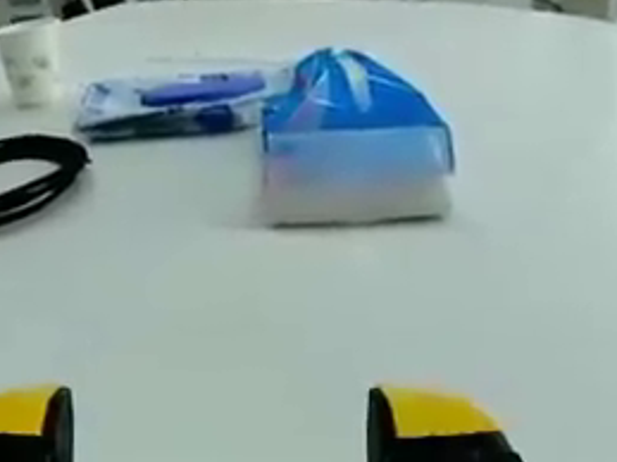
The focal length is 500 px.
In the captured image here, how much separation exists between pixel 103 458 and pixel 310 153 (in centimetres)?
17.7

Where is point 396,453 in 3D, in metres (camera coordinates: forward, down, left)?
(0.089, 0.042, -0.018)

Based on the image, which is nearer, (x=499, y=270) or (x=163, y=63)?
(x=499, y=270)

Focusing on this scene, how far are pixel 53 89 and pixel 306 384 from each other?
0.445 m

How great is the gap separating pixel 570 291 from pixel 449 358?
0.081 metres

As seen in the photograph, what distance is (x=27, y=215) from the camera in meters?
0.278

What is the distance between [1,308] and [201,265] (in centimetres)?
10.2

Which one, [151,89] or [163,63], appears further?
[163,63]

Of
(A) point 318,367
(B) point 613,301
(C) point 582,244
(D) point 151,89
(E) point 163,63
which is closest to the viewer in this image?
(A) point 318,367

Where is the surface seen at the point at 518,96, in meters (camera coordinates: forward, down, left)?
(0.481, -0.130, -0.223)

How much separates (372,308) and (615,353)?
0.115 meters

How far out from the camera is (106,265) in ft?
0.792

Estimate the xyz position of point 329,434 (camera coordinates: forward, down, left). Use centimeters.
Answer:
(16.4, 7.0, -1.0)

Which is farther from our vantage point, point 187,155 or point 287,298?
point 187,155

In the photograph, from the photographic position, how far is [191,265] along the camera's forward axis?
0.246 meters

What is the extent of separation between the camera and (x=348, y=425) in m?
0.168

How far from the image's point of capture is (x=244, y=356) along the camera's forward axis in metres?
0.195

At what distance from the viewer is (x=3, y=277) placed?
0.227 metres

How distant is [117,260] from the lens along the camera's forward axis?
9.63 inches

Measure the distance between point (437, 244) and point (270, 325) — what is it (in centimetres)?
10.3

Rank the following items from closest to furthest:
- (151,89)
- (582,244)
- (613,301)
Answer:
(613,301)
(582,244)
(151,89)

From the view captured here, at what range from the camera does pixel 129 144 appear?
37.6 centimetres

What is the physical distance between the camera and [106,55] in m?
0.658
